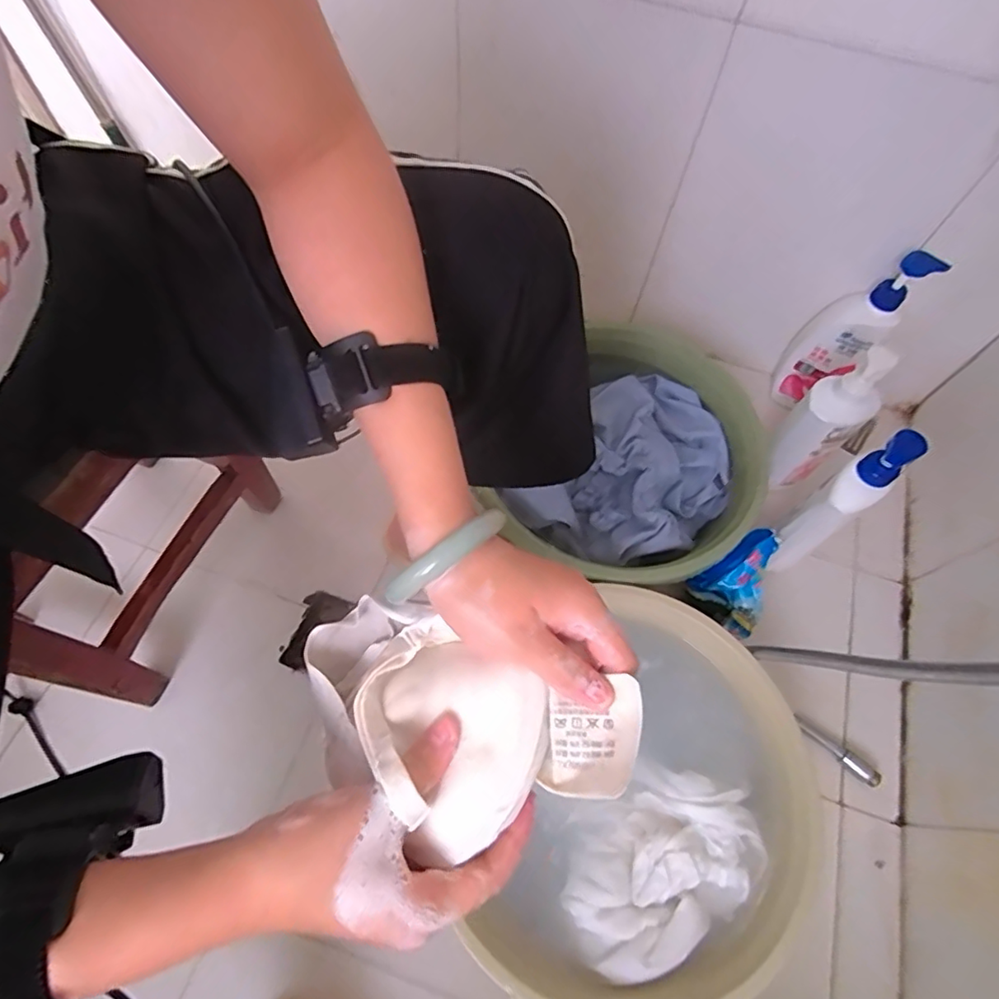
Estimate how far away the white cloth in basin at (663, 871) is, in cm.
51.9
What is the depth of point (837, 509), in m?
0.634
